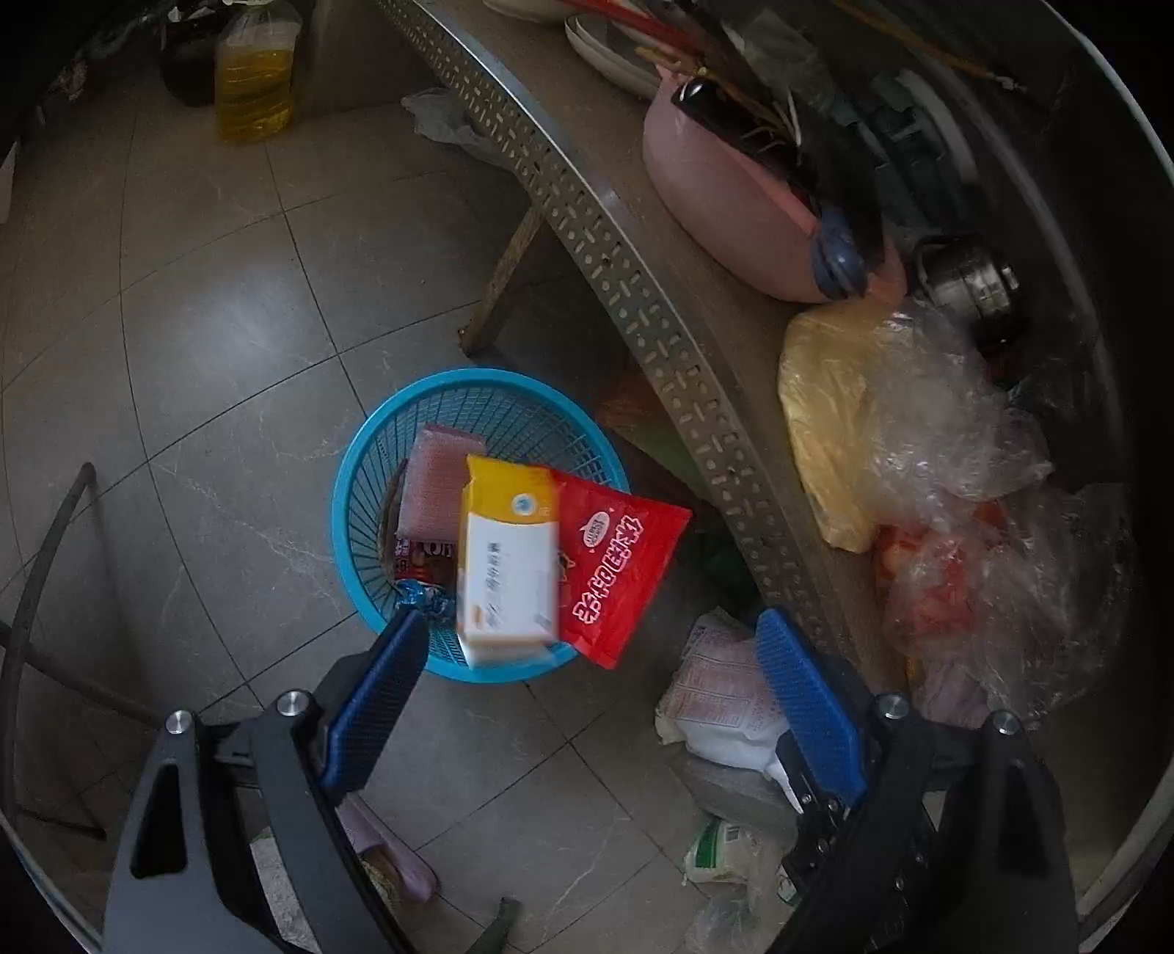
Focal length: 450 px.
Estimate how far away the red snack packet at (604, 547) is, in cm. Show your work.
Real size ~ 12.6 cm
Endpoints: (575, 649), (621, 491)
Size in pixels = sqrt((621 - 575)**2 + (649 - 491)**2) = 165 px
Depth = focal length * real size / size in pixels = 450 * 12.6 / 165 = 34.4 cm
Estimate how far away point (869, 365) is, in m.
0.26
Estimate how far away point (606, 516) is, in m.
0.34
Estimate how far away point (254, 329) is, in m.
0.44
